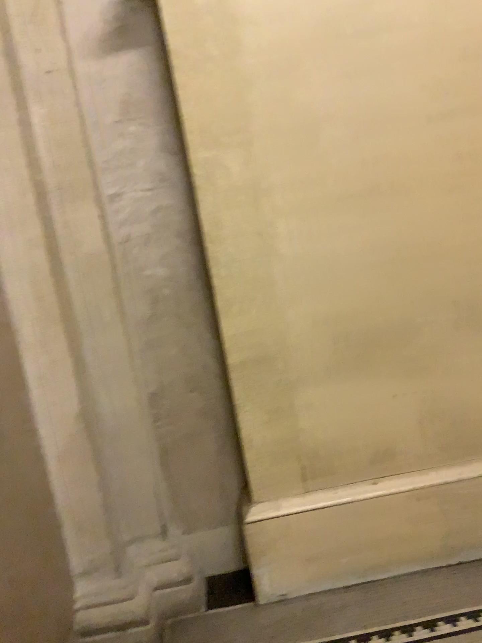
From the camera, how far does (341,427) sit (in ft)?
7.17

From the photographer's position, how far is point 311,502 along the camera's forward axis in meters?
2.16

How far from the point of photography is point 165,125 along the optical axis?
2242 mm

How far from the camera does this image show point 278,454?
2168 mm

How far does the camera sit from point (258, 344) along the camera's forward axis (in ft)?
6.95

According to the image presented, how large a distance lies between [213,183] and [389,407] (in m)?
1.14

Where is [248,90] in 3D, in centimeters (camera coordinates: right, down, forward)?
(3, -85, 202)

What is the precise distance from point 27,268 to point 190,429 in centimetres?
99

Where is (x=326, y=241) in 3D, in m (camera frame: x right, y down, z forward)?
(0.34, -0.29, 2.10)

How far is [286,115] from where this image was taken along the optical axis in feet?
6.70

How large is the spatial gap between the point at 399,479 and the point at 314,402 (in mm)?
486

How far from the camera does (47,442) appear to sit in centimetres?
196

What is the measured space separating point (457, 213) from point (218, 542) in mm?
1759

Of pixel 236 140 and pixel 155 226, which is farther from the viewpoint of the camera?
pixel 155 226

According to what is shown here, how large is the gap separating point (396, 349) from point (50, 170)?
5.04 feet

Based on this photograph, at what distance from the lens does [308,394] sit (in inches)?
85.1

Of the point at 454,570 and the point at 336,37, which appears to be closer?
the point at 336,37

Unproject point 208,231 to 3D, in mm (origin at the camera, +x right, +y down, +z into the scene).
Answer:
(-121, -320, 2053)

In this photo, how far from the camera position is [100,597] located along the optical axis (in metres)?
2.02

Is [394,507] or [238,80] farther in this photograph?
[394,507]

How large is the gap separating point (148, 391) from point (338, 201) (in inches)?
44.9
